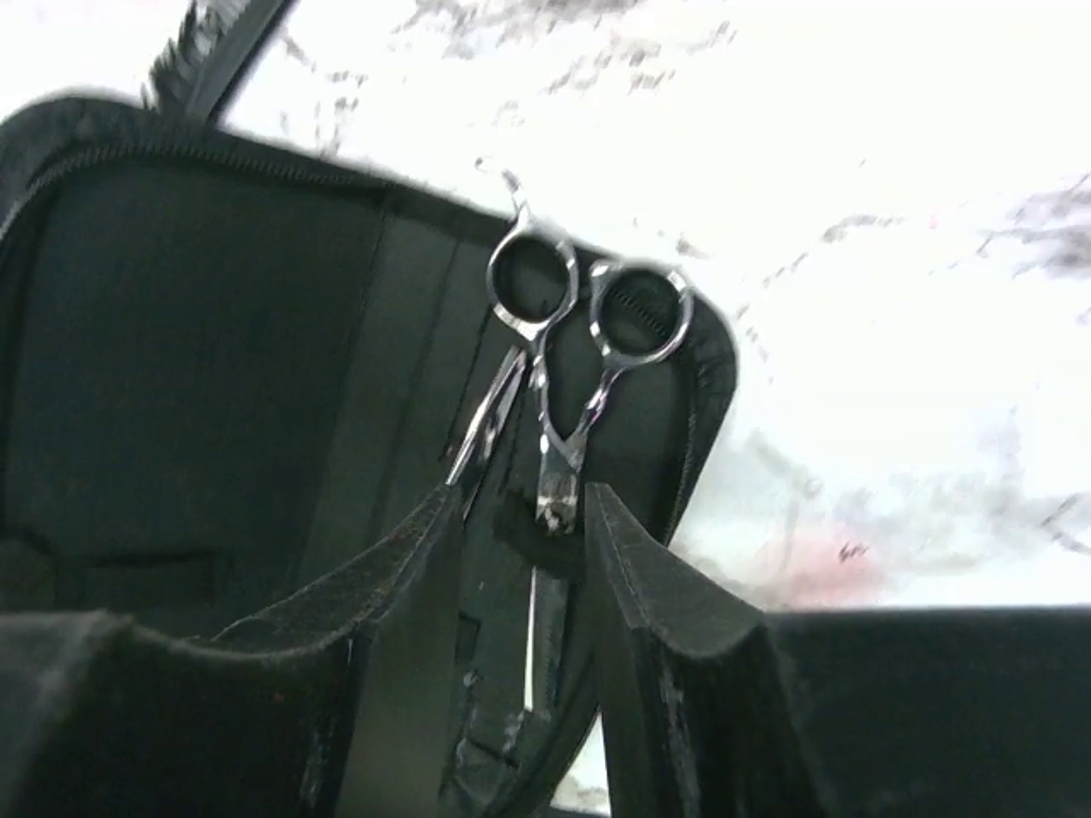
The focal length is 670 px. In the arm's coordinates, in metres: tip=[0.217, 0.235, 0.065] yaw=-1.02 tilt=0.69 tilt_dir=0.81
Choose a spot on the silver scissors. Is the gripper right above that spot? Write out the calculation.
Silver scissors: pixel (563, 452)
Where the gripper would land: (560, 449)
Error right in the picture ≈ 0.001 m
Error up in the picture ≈ -0.001 m
Picture right, in the arm's axes = (cos(yaw), sin(yaw)) = (cos(-1.02), sin(-1.02)) = (0.523, -0.852)
Picture up, in the arm's axes = (-sin(yaw), cos(yaw)) = (0.852, 0.523)
Move = error right × picture right + error up × picture up = 0.001 × (0.523, -0.852) + (-0.001) × (0.852, 0.523) = (0.000, -0.001) m
Goal = tip + move = (0.217, 0.235) + (0.000, -0.001) = (0.217, 0.234) m
Distance to move = √(0.000² + (-0.001)²) = 0.001 m
Lined up (within 0.02 m)? 0.001 < 0.02, so yes
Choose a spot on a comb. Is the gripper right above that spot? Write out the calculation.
Comb: pixel (202, 67)
Where the gripper would land: (560, 449)
Error right in the picture ≈ -0.104 m
Error up in the picture ≈ 0.108 m
Picture right, in the arm's axes = (cos(yaw), sin(yaw)) = (cos(-1.02), sin(-1.02)) = (0.523, -0.852)
Picture up, in the arm's axes = (-sin(yaw), cos(yaw)) = (0.852, 0.523)
Move = error right × picture right + error up × picture up = -0.104 × (0.523, -0.852) + 0.108 × (0.852, 0.523) = (0.038, 0.145) m
Goal = tip + move = (0.217, 0.235) + (0.038, 0.145) = (0.255, 0.380) m
Distance to move = √(0.038² + 0.145²) = 0.150 m
Lined up (within 0.02 m)? 0.150 ≥ 0.02, so no
